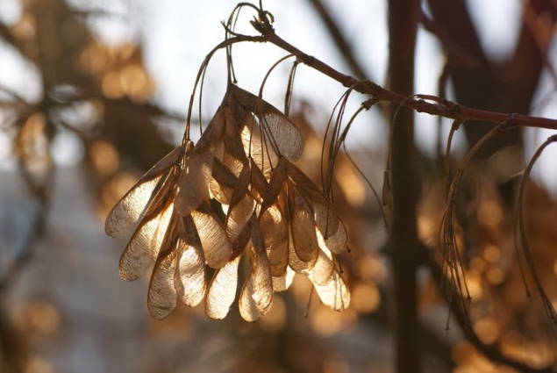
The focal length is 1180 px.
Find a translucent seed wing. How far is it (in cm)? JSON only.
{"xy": [260, 270], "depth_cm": 39.4}
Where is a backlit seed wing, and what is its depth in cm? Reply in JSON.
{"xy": [164, 276], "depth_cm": 40.1}
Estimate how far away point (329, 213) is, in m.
0.410
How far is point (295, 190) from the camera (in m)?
0.406
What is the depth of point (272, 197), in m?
0.396
